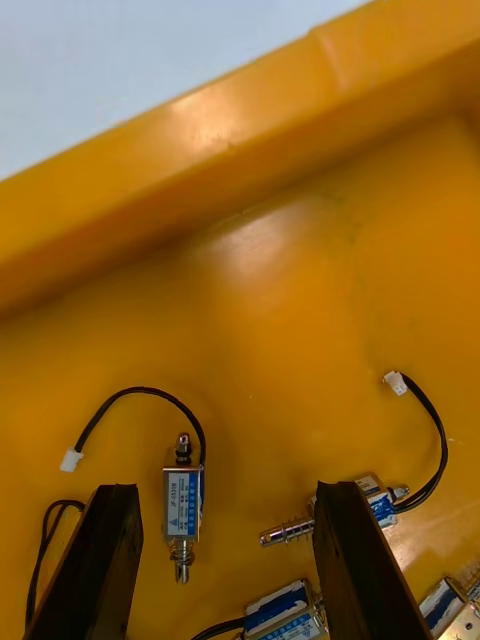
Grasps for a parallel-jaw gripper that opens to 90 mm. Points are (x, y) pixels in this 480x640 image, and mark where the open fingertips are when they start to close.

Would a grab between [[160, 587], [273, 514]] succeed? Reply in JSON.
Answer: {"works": false, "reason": "blocked"}

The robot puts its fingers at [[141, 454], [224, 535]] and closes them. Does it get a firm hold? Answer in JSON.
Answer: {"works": true}

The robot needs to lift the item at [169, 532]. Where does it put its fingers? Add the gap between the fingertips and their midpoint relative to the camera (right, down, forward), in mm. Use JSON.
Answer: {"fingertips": [[137, 488], [232, 488]], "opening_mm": 37, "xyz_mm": [-18, 70, 153]}

